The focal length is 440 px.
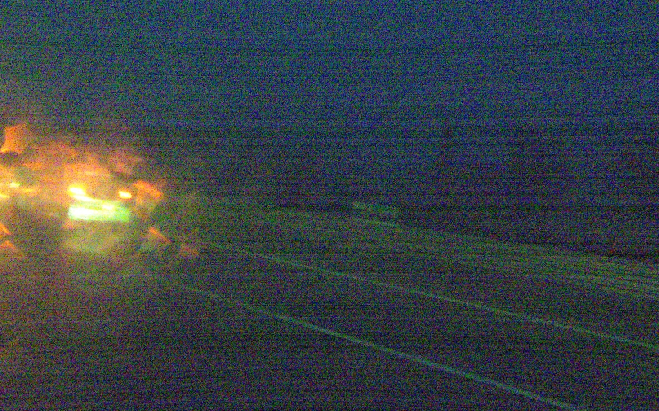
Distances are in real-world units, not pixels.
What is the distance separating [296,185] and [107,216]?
33.3 ft

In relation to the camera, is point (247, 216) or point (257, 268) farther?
point (247, 216)

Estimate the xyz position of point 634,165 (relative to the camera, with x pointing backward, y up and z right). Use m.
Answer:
(-45.97, 3.86, 30.65)

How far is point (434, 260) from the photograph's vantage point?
39.8 ft

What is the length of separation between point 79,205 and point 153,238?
6.11 ft

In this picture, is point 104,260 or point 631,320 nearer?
point 104,260

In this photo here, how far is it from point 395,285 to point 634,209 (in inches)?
336

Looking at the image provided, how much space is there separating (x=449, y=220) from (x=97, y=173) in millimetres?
11240

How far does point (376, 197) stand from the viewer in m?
12.7

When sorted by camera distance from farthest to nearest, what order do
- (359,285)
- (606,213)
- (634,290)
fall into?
(606,213) → (634,290) → (359,285)

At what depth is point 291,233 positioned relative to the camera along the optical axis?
14.5 m

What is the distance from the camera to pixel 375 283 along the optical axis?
9.10 meters

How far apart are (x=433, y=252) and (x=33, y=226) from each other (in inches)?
388

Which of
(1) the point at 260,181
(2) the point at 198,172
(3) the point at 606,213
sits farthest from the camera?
(2) the point at 198,172

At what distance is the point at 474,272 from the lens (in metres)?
12.4

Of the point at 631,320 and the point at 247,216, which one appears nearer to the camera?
the point at 631,320

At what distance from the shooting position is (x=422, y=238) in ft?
39.5

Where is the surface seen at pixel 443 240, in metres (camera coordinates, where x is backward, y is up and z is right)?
(-11.74, -0.88, 2.97)

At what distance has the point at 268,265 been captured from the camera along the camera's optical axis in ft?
30.8

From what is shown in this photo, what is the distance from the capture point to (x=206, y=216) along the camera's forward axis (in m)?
15.9

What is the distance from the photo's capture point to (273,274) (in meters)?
8.45

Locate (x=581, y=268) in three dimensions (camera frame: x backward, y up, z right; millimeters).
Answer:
(-10243, -1366, 5662)

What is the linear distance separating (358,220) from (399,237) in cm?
135
